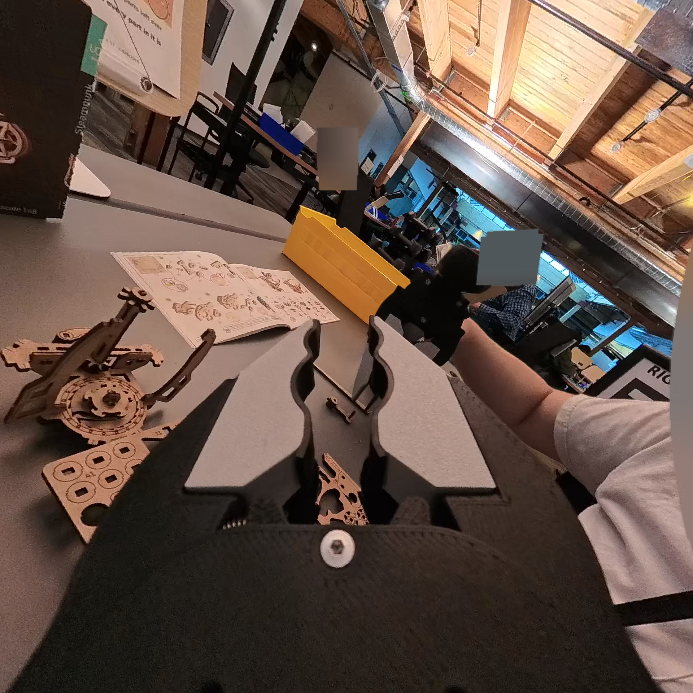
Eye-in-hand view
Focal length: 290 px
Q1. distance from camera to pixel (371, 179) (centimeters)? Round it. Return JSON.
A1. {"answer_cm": 153}

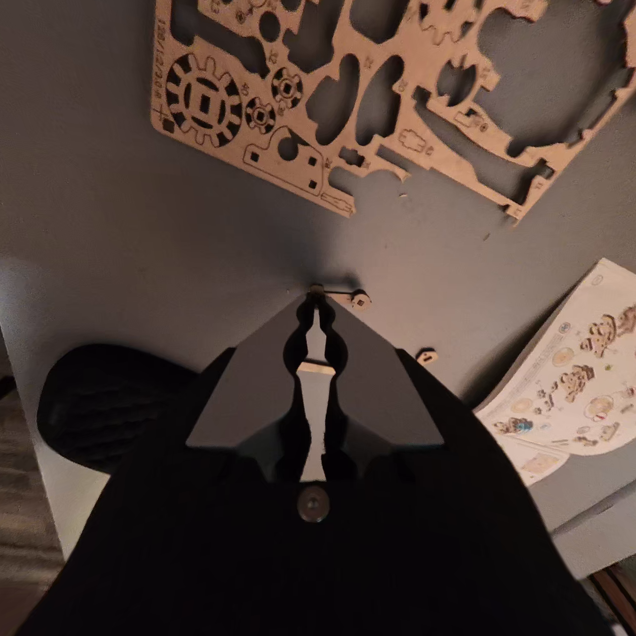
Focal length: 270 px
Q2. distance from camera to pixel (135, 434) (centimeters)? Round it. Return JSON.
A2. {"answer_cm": 20}

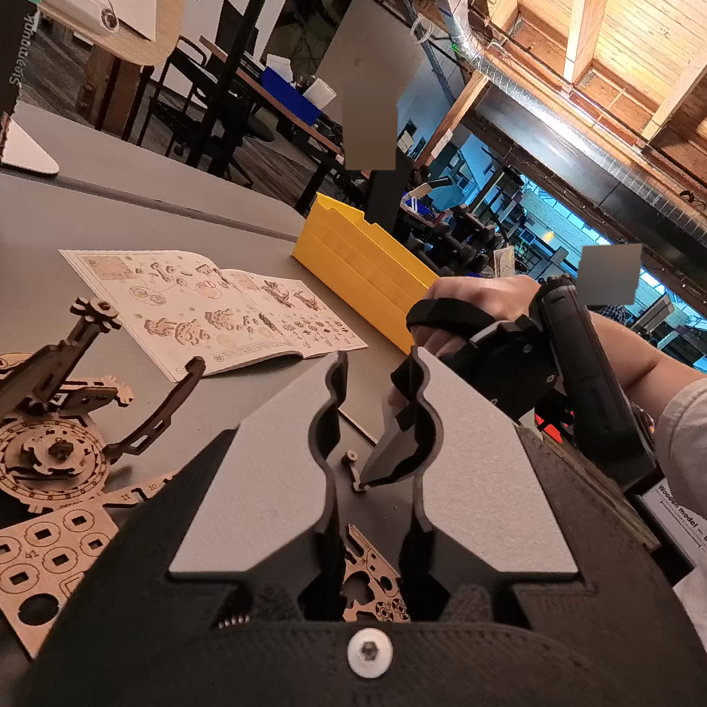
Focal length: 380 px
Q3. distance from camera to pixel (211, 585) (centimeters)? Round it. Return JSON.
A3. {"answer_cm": 6}

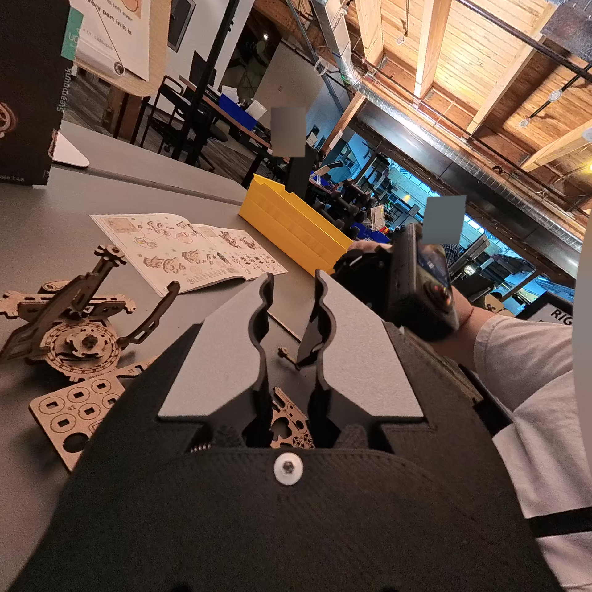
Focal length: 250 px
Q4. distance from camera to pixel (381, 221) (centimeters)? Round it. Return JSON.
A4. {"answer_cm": 236}

